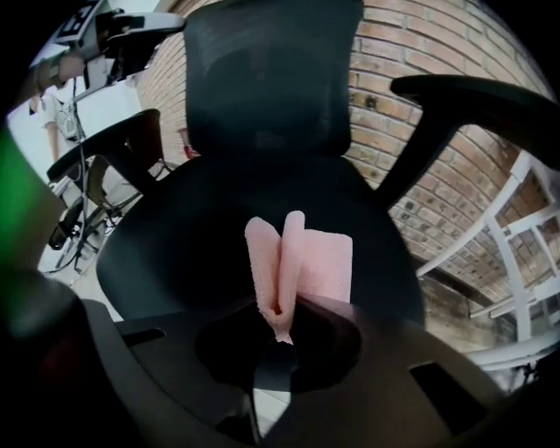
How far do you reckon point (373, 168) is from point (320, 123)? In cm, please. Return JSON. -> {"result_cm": 24.4}
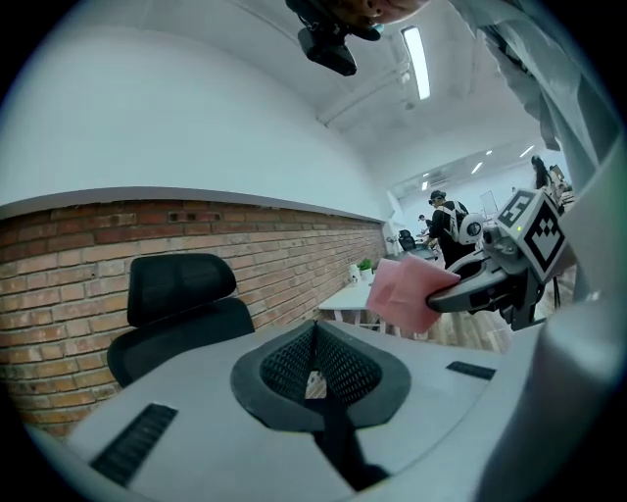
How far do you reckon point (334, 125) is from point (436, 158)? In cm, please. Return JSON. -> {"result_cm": 215.8}
